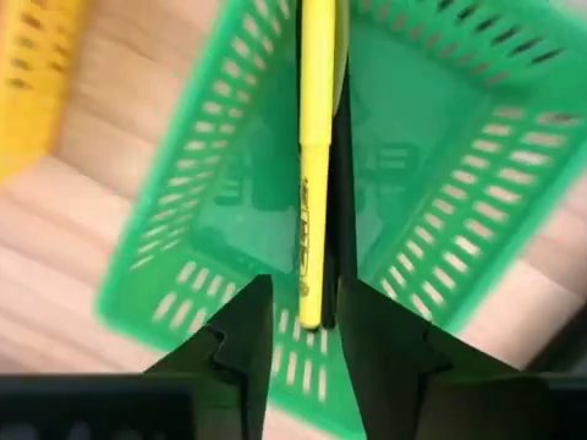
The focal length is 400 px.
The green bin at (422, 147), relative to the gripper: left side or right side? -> right
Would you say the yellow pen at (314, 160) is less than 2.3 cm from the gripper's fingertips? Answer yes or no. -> no
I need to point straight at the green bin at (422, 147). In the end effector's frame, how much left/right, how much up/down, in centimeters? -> right 5.4, up 2.6
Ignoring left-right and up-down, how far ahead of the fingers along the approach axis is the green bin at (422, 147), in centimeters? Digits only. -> 7.4
